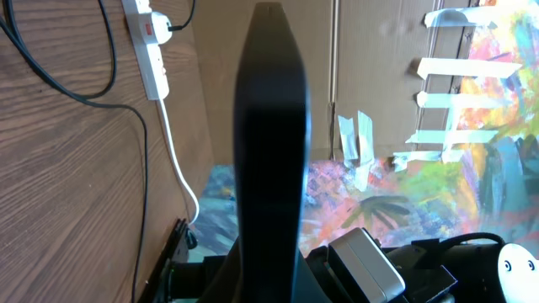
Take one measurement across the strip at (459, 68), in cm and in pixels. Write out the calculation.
Actual size ≈ 33.3 cm
Opposite edges: (418, 68), (519, 68)
Size in pixels = 519 - 418 = 101 px
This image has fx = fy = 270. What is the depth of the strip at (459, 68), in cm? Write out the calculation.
Depth = focal length * actual size / size in pixels = 270 * 33.3 / 101 = 89.0 cm
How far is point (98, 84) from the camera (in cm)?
37.9
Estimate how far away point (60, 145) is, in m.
0.31
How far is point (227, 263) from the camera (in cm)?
7.0
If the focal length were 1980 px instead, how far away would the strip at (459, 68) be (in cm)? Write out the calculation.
Depth = focal length * actual size / size in pixels = 1980 * 33.3 / 101 = 652.8 cm
